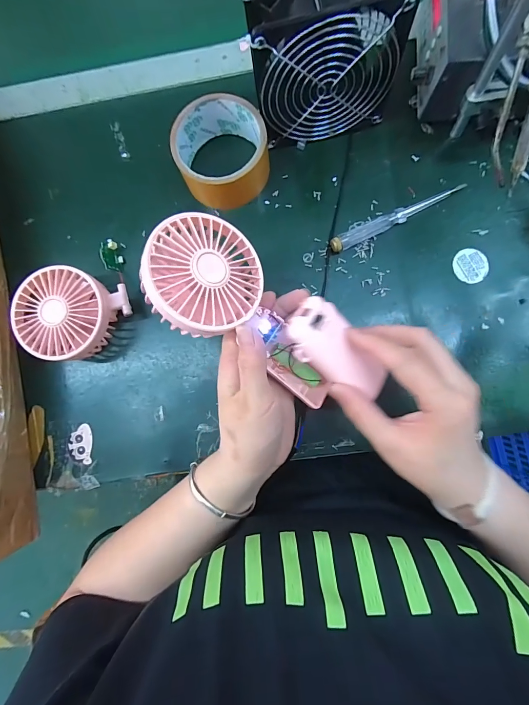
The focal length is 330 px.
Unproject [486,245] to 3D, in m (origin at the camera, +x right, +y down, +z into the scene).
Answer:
(0.215, -0.104, 0.324)

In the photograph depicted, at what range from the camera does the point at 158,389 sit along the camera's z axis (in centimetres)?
34.1

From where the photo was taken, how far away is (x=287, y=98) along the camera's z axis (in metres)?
0.29

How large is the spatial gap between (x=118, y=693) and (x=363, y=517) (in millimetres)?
183

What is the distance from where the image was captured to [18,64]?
22.99 inches

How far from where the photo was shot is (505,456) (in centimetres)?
93.9

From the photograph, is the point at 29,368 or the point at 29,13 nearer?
the point at 29,368

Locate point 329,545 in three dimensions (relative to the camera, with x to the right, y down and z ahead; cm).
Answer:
(4.6, 13.6, 23.5)

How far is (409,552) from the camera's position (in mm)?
227

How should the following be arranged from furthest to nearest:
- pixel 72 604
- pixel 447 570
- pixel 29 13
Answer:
pixel 29 13, pixel 72 604, pixel 447 570

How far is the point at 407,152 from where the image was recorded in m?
0.34

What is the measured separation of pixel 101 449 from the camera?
0.34m

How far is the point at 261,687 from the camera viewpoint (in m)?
0.17

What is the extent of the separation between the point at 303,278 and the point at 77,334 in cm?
22.2

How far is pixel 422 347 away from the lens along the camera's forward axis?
0.787ft

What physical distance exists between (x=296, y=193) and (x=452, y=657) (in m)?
0.37

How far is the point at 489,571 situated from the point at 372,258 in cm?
26.7

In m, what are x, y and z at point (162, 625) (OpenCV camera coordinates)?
(-0.063, 0.168, 0.205)

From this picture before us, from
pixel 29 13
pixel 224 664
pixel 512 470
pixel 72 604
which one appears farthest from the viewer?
pixel 512 470

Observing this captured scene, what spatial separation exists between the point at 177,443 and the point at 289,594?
0.17 meters

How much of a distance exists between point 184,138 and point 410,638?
1.403 ft

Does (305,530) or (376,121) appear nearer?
(305,530)
